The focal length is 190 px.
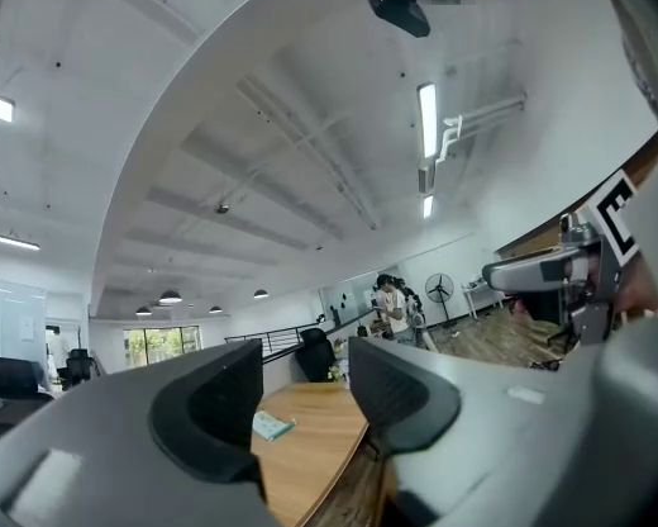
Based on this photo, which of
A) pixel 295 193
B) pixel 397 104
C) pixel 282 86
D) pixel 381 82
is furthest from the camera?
pixel 295 193

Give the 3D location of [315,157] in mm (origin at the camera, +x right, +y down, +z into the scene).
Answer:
(-177, -1572, 2578)

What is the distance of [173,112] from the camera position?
0.52 meters

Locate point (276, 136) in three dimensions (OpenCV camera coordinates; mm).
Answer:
(-718, -1802, 2291)

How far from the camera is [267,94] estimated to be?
1.48m

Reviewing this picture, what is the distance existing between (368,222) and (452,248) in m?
2.61

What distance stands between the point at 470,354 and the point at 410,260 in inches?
132.31

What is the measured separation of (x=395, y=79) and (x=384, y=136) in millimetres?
962

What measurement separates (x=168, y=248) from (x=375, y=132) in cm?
555.3

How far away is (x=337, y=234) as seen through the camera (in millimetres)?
6151

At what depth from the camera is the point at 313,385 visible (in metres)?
1.32

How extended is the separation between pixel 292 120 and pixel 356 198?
2.35 m

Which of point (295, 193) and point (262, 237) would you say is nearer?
point (295, 193)

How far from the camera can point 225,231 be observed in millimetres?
4460

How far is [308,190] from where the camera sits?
3776 millimetres

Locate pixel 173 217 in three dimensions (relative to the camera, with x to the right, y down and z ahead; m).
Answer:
(-3.309, -0.954, 3.247)

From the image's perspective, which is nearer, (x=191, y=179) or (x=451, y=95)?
(x=451, y=95)

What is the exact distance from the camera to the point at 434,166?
8.524 feet

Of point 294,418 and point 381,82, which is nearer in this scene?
point 294,418

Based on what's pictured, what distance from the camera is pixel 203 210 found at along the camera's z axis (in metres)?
3.42

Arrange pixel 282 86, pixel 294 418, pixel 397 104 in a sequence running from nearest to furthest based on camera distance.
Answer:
pixel 294 418
pixel 282 86
pixel 397 104

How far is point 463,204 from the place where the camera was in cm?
511.2

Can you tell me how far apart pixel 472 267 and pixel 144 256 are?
9.23 meters
